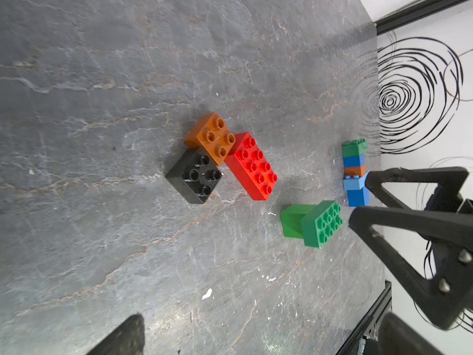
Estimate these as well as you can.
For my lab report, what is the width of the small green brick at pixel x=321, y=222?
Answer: 3.6cm
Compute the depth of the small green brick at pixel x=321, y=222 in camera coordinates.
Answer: 27.2cm
